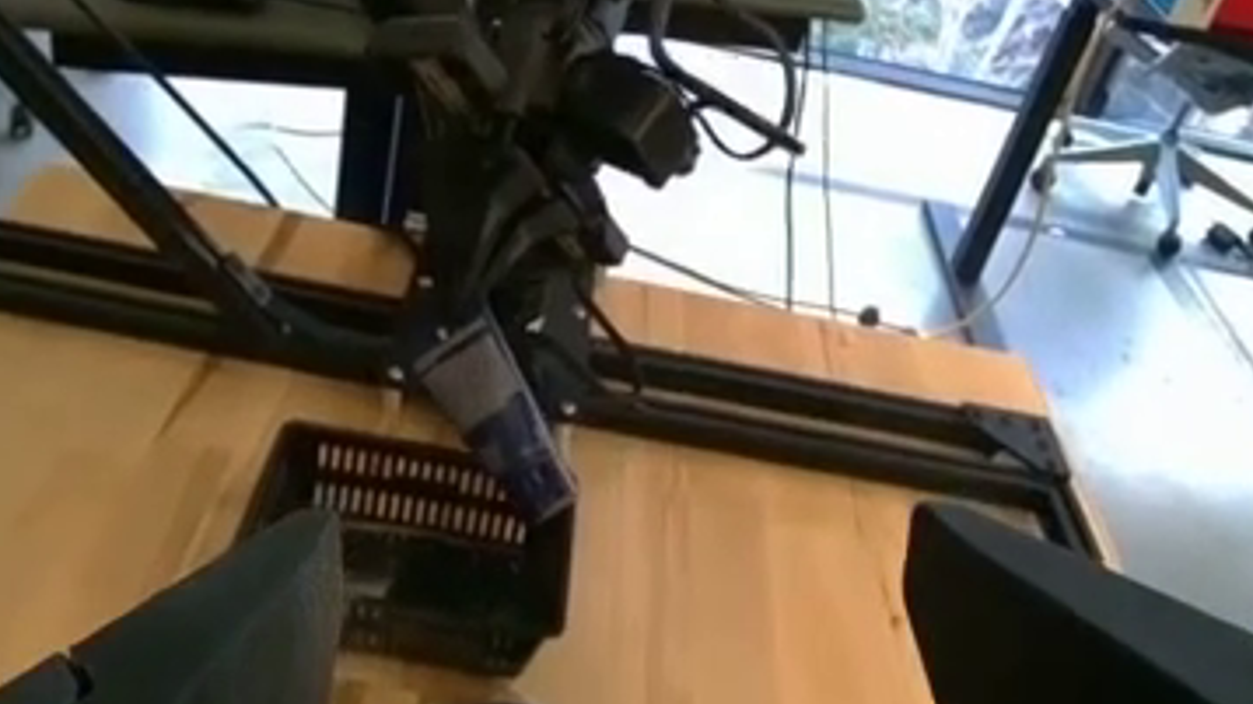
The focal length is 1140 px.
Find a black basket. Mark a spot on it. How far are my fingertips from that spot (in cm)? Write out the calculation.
Where the fingertips would meet: pixel (646, 542), depth ~ 10.9 cm
Black basket: pixel (456, 576), depth ~ 57.5 cm
Ahead = object depth - fingertip depth = 57.5 - 10.9 = 46.6 cm
Right of the fingertips ~ -5.1 cm
Down from the fingertips ~ 9.6 cm
Straight-line distance = sqrt(ahead**2 + right**2 + down**2) = sqrt(46.6**2 + (-5.1)**2 + 9.6**2) = 47.9 cm
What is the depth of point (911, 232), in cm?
283.6
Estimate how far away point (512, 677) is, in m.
0.547
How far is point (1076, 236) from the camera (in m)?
3.005
